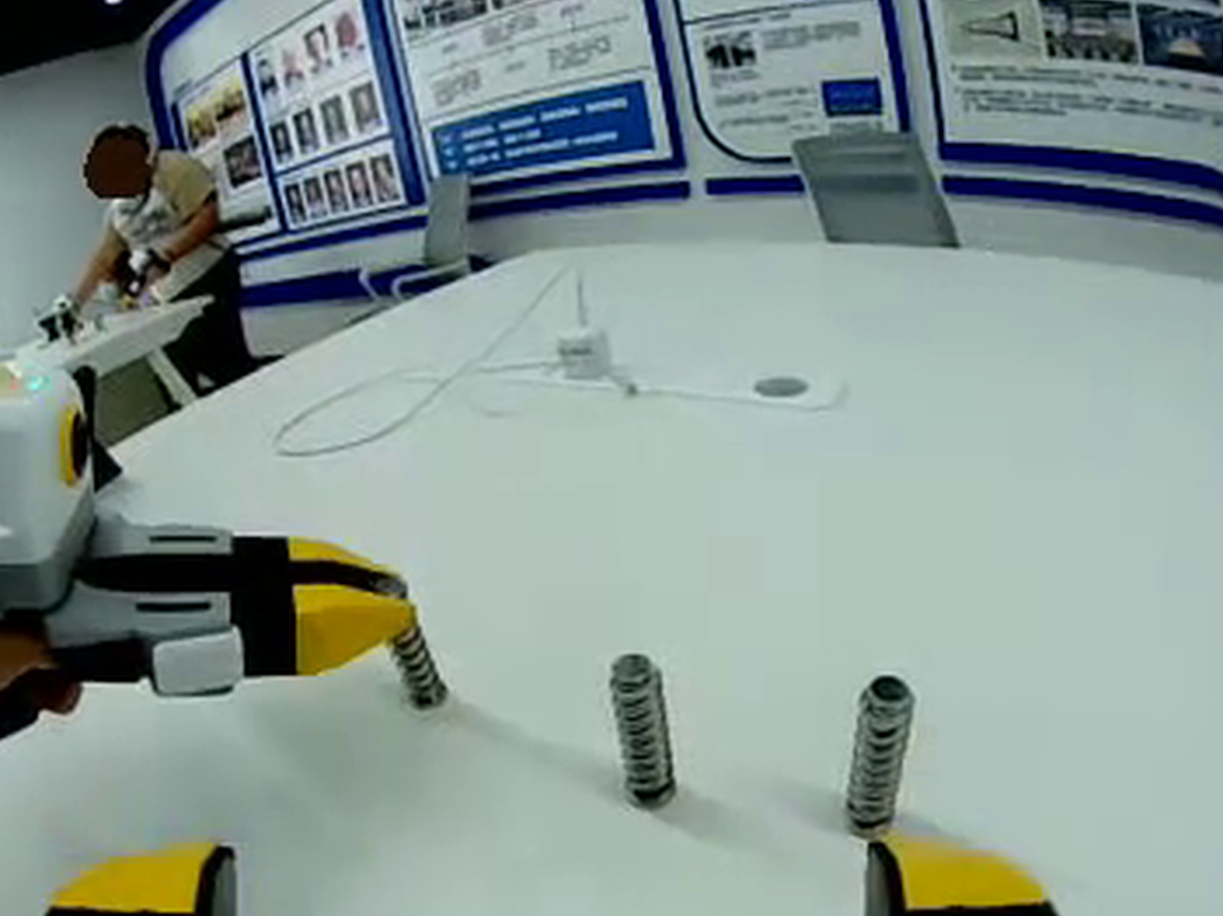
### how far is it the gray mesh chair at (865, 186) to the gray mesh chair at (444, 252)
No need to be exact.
176 cm

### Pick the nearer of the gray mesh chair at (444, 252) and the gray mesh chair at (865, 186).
the gray mesh chair at (865, 186)

